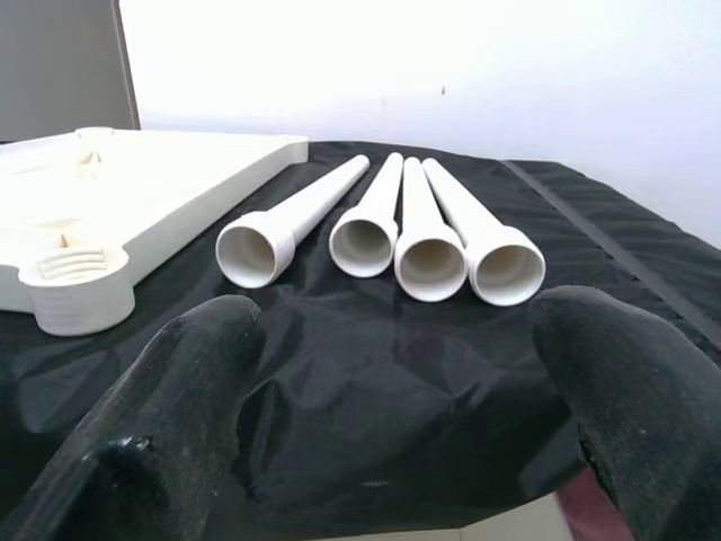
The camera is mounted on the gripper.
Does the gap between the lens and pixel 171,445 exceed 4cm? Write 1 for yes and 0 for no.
1
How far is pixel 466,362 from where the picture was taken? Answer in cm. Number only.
21.7
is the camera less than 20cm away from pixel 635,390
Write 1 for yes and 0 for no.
1
